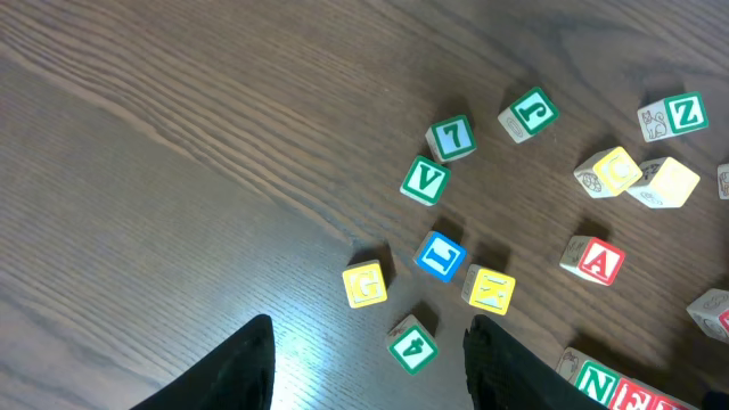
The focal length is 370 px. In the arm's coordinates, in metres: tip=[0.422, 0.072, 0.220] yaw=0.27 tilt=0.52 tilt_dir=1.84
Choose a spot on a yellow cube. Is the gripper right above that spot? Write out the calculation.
Yellow cube: pixel (362, 273)
Spot straight below the gripper: (365, 264)
Error right in the picture ~ -0.003 m
Error up in the picture ~ -0.007 m
Picture right, in the arm's axes = (cos(yaw), sin(yaw)) = (cos(0.27), sin(0.27)) = (0.964, 0.267)
Picture up, in the arm's axes = (-sin(yaw), cos(yaw)) = (-0.267, 0.964)
Move = error right * picture right + error up * picture up = -0.003 * (0.964, 0.267) + (-0.007) * (-0.267, 0.964) = (-0.001, -0.008) m
New position = tip + move = (0.422, 0.072) + (-0.001, -0.008) = (0.421, 0.064) m
Distance to move = sqrt((-0.001)**2 + (-0.008)**2) = 0.008 m
Lined up (within 0.02 m)? 0.008 < 0.02, so yes
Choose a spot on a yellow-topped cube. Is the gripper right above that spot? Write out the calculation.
Yellow-topped cube: pixel (608, 172)
Spot straight below the gripper: (365, 264)
Error right in the picture ~ 0.191 m
Error up in the picture ~ 0.074 m
Picture right, in the arm's axes = (cos(yaw), sin(yaw)) = (cos(0.27), sin(0.27)) = (0.964, 0.267)
Picture up, in the arm's axes = (-sin(yaw), cos(yaw)) = (-0.267, 0.964)
Move = error right * picture right + error up * picture up = 0.191 * (0.964, 0.267) + 0.074 * (-0.267, 0.964) = (0.164, 0.122) m
New position = tip + move = (0.422, 0.072) + (0.164, 0.122) = (0.586, 0.194) m
Distance to move = sqrt(0.164**2 + 0.122**2) = 0.204 m
Lined up (within 0.02 m)? 0.204 >= 0.02, so no
